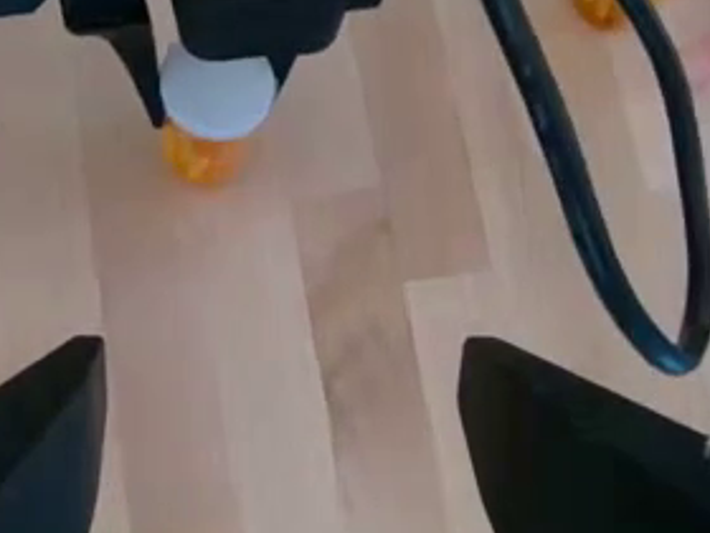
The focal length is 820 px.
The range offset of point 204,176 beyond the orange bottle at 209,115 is 58 mm.
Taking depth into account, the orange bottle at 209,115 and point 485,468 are 238 mm apart.
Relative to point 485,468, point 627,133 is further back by 353 mm.
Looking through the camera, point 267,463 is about 361 mm away.
